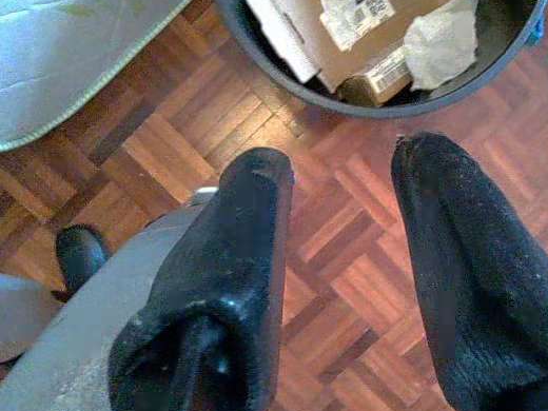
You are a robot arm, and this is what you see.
Compute the depth of the white tissue scrap at (441, 40) in camera coordinates. -> 43.5 cm
How much is the width of the white tissue scrap at (441, 40)? -> 7.4 cm
